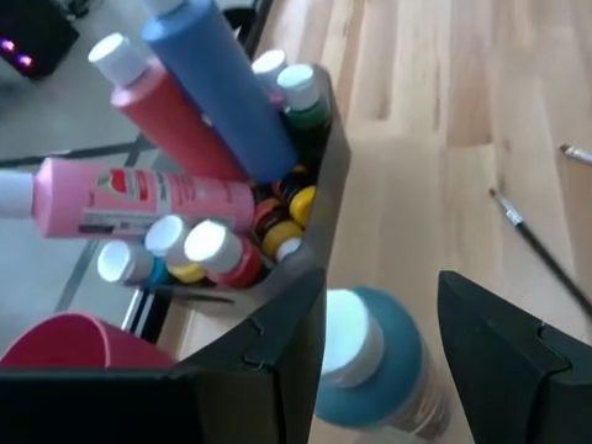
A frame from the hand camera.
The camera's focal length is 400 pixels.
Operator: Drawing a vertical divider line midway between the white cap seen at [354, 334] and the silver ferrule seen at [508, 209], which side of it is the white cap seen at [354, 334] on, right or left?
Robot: left
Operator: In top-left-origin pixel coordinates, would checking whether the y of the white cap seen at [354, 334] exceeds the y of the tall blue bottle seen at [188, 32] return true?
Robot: yes
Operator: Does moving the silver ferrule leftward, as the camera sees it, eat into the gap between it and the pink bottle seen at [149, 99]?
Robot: yes
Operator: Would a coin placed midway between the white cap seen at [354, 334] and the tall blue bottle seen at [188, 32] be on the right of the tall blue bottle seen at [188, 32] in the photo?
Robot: yes
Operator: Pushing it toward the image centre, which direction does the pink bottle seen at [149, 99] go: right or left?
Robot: right
